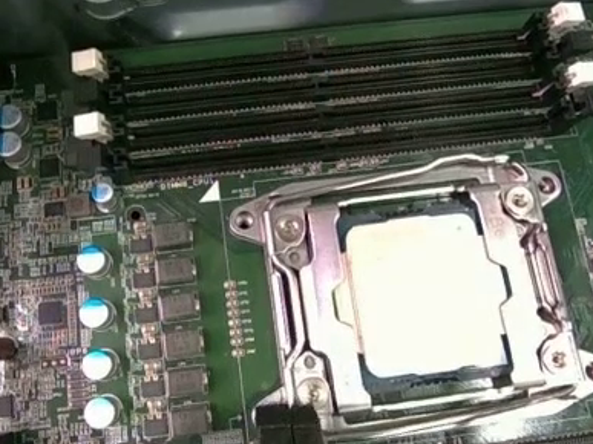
point-to-point distance the green motherboard located at [180, 201]–the cpu located at [426, 291]:
3.0 in.
width across the cpu located at [426, 291]:
1.8 in.
the green motherboard located at [180, 201] observed depth:
7.2 in.
